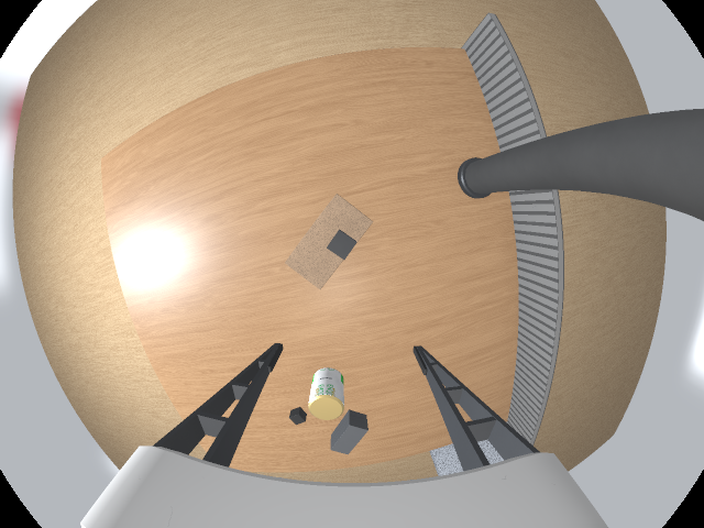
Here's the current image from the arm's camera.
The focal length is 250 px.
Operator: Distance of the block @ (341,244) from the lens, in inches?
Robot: 17.6 inches.
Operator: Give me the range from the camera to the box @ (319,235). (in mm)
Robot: 481 millimeters.
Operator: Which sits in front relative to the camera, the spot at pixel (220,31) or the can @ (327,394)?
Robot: The can @ (327,394).
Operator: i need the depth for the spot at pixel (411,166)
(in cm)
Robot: 48.6 centimeters.
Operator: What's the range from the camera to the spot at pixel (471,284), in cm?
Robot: 53.5 centimeters.
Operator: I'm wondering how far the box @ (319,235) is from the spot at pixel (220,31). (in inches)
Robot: 75.5 inches.
